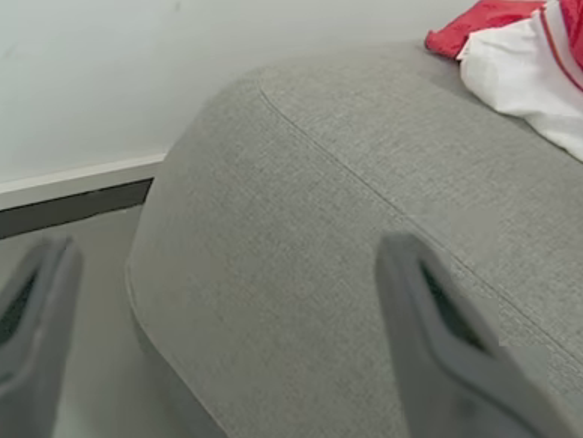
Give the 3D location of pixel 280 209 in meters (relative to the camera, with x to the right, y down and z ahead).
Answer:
(-0.008, -0.005, 0.471)

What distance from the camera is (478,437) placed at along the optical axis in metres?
0.076

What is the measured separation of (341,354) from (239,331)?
0.085m

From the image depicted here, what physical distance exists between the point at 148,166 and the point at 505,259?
0.514m

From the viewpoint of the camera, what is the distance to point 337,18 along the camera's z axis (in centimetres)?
93.2

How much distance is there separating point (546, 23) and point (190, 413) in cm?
38.6

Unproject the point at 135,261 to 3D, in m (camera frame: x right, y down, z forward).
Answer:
(-0.126, 0.035, 0.582)

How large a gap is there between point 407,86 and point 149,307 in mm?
258

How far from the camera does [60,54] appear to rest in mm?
658

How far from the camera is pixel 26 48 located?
626mm

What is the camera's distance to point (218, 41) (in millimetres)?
802

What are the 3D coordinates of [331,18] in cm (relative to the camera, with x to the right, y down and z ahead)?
(4.9, -25.1, 92.3)

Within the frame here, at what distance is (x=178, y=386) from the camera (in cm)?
57.6

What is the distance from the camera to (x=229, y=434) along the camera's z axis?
1.748 feet

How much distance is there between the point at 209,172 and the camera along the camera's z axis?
0.512 metres

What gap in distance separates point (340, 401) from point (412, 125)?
18.2cm

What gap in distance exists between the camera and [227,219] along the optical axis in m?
0.497
